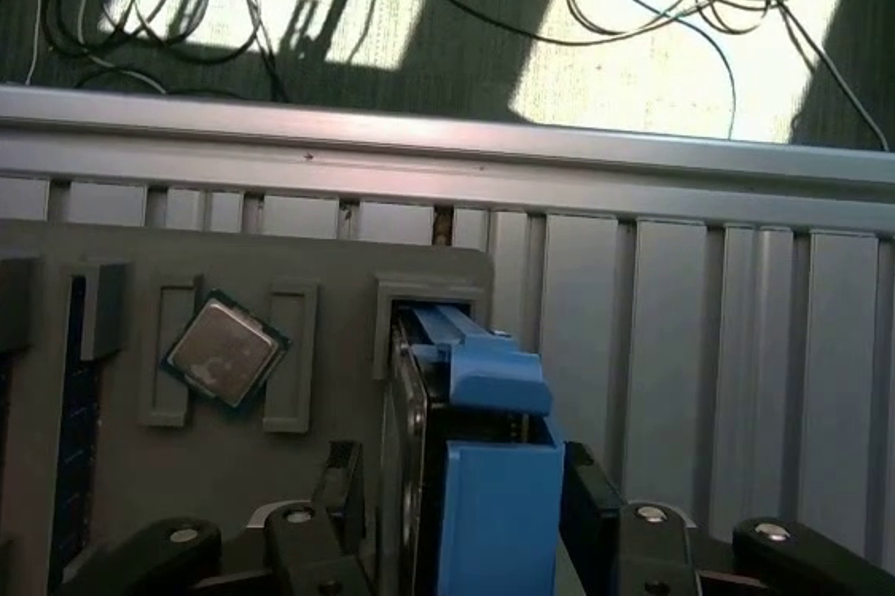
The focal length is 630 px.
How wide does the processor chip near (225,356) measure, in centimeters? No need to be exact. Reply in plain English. The span of the processor chip near (225,356) from edge to edge is 4 cm.
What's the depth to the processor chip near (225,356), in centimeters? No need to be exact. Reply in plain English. The distance from the camera to the processor chip near (225,356) is 24 cm.
